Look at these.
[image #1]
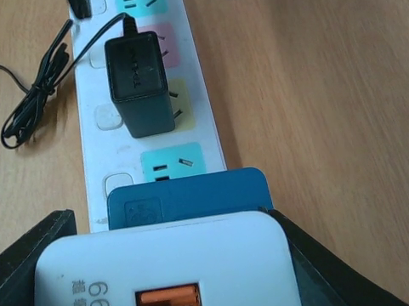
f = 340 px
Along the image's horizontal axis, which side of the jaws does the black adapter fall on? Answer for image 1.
left
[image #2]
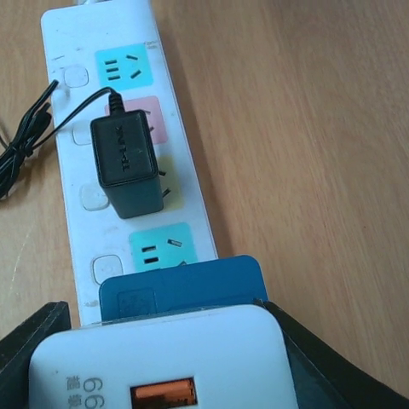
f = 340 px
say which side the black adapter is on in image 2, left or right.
left
